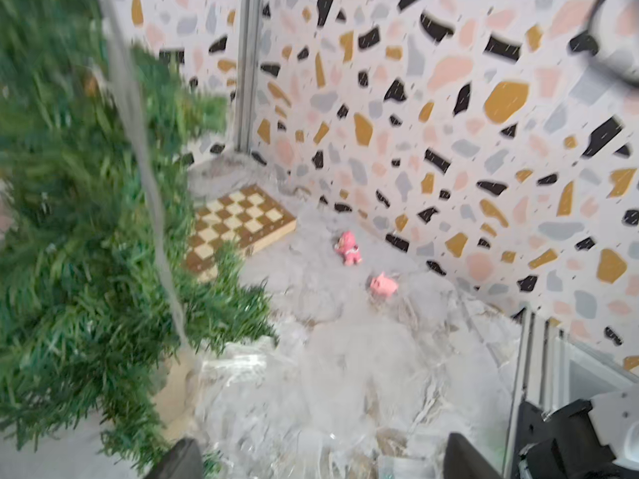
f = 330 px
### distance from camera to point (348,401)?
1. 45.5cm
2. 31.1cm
1. 45.5cm

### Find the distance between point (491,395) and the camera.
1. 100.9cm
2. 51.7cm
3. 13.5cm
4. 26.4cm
2. 51.7cm

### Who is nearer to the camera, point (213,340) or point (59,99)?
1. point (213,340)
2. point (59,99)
2. point (59,99)

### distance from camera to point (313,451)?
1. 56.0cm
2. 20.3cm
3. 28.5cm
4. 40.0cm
4. 40.0cm

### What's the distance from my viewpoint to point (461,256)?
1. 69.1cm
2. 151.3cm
1. 69.1cm

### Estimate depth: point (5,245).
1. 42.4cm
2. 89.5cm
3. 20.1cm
3. 20.1cm

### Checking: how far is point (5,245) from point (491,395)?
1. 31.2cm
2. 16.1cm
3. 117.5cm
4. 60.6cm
4. 60.6cm

